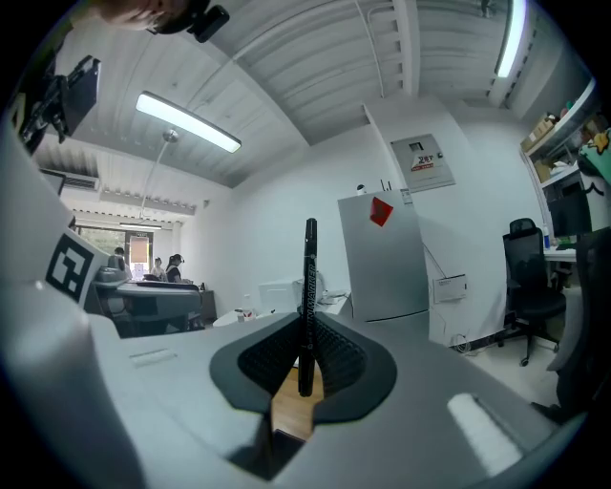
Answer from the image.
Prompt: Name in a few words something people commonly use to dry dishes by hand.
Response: A tea towel

Prompt: Depth check: is the spot at (431, 166) in front of the black marker seen at (307, 303) from the camera's point of view?
Response: Nope.

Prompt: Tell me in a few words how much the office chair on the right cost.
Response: Can't tell from the photo

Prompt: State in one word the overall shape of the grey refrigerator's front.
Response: Rectangular

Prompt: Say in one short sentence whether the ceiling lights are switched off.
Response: No, the ceiling lights are on.

